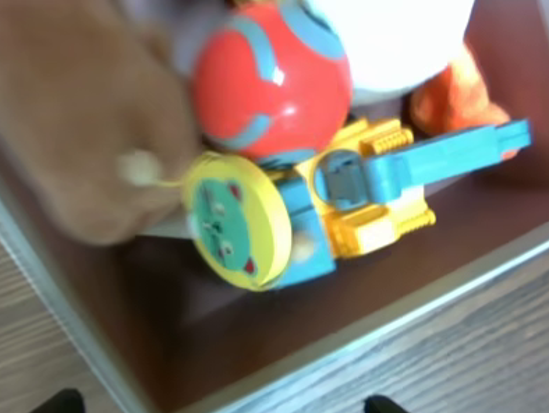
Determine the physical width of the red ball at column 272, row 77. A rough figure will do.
Something like 5 cm.

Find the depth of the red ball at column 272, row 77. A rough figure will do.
The camera is 14 cm from the red ball at column 272, row 77.

